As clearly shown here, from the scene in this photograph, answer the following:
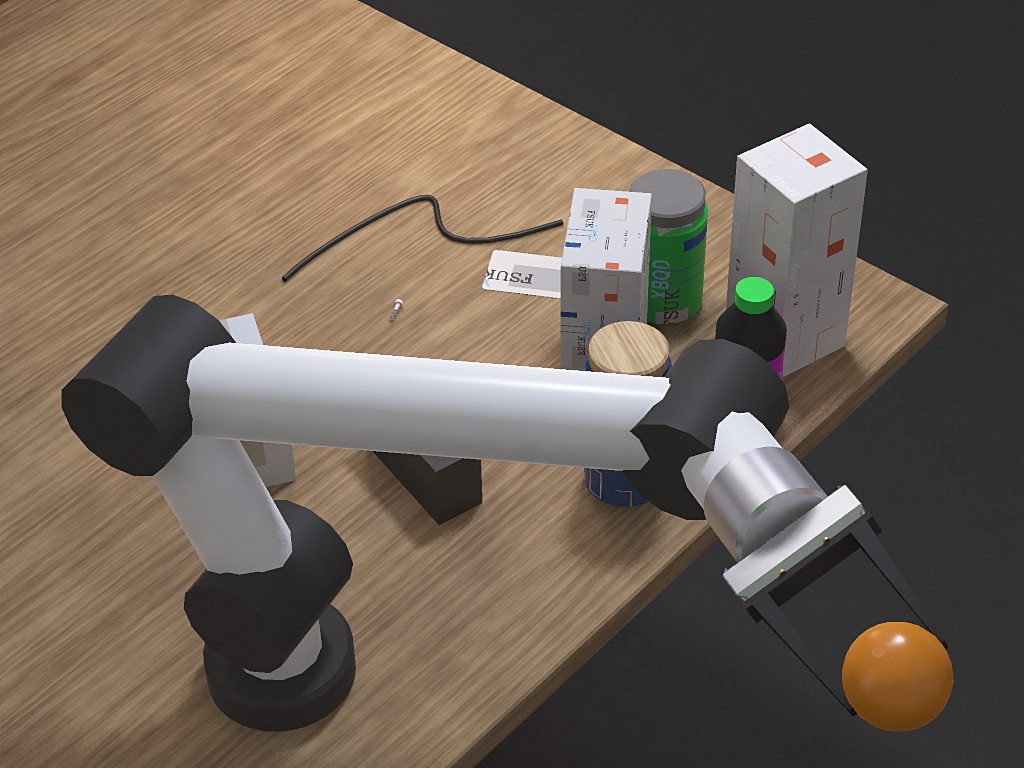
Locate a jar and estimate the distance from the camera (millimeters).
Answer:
(675, 244), 1806 millimeters

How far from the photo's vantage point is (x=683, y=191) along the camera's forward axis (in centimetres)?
181.0

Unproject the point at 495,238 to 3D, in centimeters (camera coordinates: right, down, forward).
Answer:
(-1.5, -13.3, 195.7)

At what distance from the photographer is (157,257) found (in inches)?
76.88

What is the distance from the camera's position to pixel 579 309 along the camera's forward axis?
1.729 metres

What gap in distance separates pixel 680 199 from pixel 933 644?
0.654m

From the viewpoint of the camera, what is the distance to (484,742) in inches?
61.95

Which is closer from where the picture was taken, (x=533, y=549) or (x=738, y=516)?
(x=738, y=516)

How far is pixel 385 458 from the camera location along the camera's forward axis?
1.754 meters

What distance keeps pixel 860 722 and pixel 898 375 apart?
0.572 metres

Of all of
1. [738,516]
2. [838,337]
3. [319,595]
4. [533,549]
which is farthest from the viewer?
[838,337]

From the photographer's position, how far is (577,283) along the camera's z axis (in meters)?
1.710

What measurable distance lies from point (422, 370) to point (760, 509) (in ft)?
0.817

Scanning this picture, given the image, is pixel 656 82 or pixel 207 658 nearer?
pixel 207 658

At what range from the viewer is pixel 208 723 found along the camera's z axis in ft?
5.175

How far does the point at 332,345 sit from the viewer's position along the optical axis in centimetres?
186.5

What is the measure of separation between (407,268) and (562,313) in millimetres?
248

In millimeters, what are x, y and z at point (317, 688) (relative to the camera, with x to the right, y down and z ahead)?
(-142, 222, 1555)
